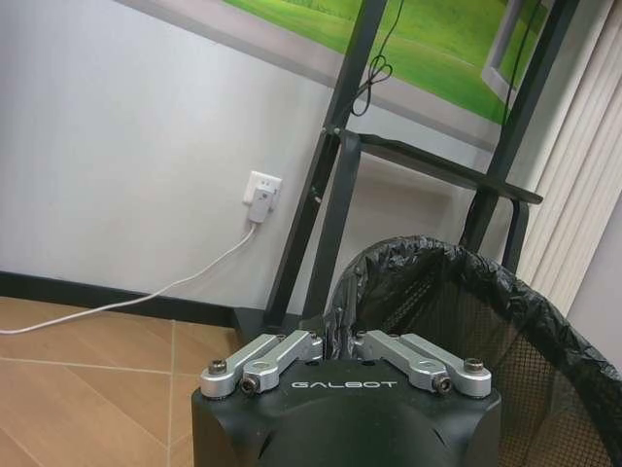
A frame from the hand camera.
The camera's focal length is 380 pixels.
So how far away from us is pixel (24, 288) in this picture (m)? 0.879 m.
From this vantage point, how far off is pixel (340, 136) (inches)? 31.0 in.
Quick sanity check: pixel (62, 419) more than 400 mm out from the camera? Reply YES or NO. YES.
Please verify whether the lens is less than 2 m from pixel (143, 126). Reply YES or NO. YES.
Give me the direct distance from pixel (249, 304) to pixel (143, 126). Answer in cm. 52.5 cm.
